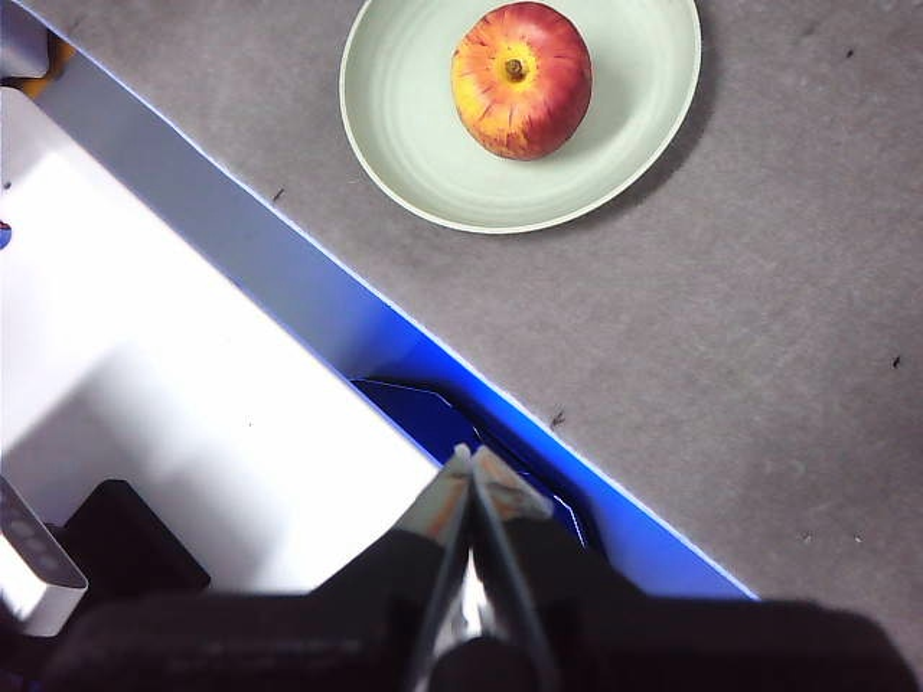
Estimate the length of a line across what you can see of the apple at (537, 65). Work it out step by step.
Actual span ≈ 7.0 cm
Edge pixels: (470, 133), (575, 28)
Apparent span = √((575 - 470)² + (133 - 28)²) = 148 px
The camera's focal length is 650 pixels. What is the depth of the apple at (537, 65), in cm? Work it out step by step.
Depth = focal length · actual span / apparent span = 650 · 7.0 / 148 = 30.7 cm
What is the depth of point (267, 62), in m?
0.428
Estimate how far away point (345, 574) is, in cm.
8.4
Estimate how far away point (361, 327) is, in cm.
119.3
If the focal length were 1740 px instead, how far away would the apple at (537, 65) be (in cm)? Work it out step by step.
Depth = focal length · actual span / apparent span = 1740 · 7.0 / 148 = 82.3 cm
